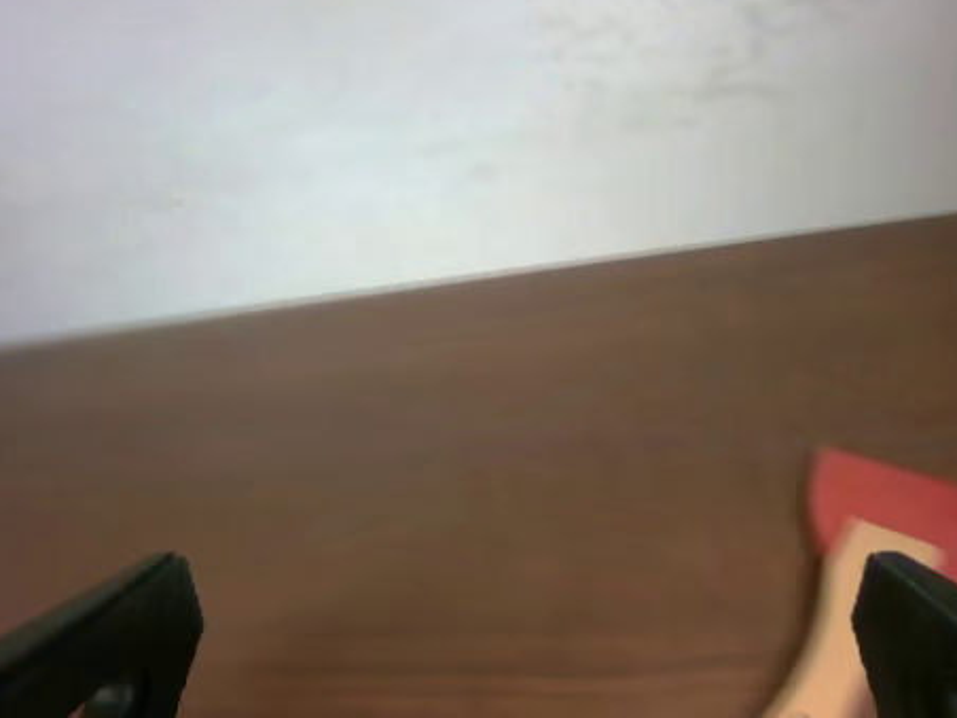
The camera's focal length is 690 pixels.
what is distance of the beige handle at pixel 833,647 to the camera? around 10.0 in
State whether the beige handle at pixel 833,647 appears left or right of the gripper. right
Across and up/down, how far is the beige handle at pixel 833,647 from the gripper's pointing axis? right 4.6 in and down 5.5 in
